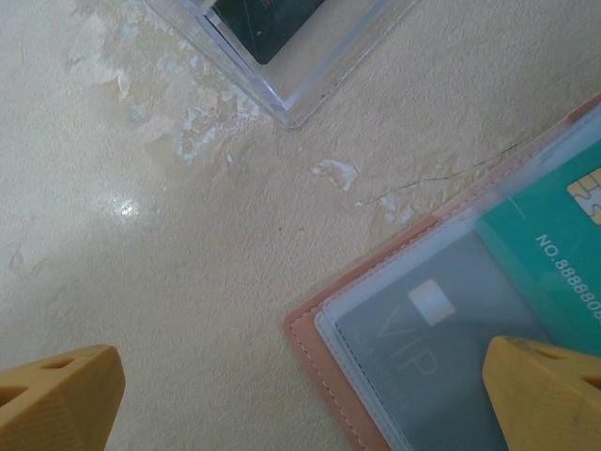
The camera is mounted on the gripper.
[request] Suppose a tracker confused the two and placed the teal credit card at x=541, y=234 at the dark credit card at x=264, y=23's location. In the image, is its error toward the right or left?
A: right
B: left
[reply] B
[request] Counting items across the picture from one side, which side, left or right, should you count from for the dark credit card at x=264, y=23 to be counted before the teal credit card at x=541, y=234?
A: left
B: right
[reply] A
